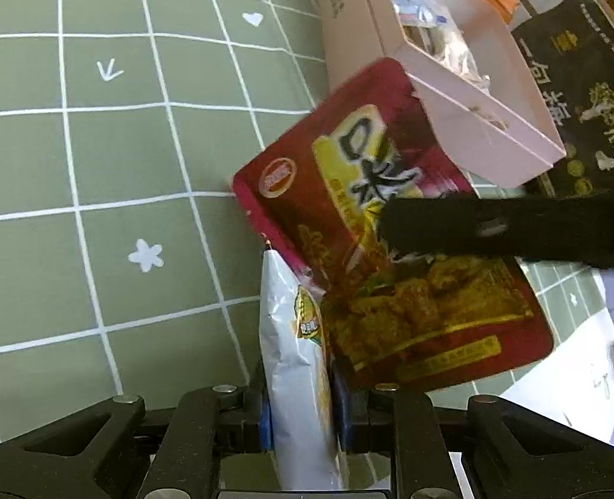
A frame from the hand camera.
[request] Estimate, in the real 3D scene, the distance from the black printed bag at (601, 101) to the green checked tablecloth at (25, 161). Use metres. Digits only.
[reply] 0.452
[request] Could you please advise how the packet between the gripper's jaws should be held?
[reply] Hold it firmly enough that it doesn't slip, but gently enough to avoid crushing its contents or bursting the packaging.
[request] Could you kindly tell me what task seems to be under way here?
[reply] The gripper seems to be picking up or moving a packaged item over a table.
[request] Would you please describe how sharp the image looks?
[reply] Somewhat soft, with some blur.
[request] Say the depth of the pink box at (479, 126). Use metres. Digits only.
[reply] 0.295
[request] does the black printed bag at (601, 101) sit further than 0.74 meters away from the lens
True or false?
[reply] false
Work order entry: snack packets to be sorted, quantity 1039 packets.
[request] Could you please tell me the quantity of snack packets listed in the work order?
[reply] The work order lists 1039 packets.
